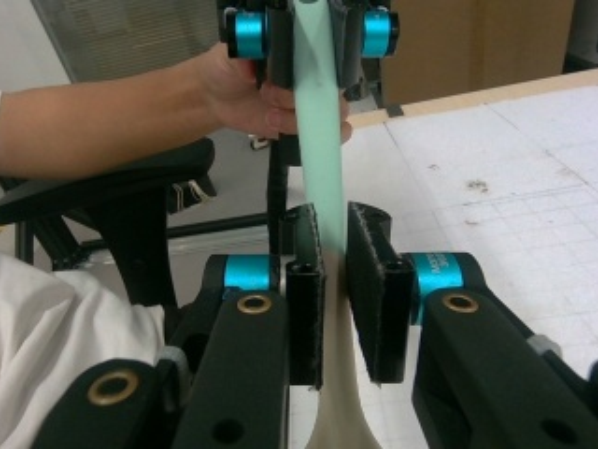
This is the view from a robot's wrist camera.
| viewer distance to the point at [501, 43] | 6 feet |
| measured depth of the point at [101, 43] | 7 feet |
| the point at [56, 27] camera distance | 7 feet |
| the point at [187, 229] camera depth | 5 feet |
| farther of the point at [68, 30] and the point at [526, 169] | the point at [68, 30] |
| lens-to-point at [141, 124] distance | 1 foot |
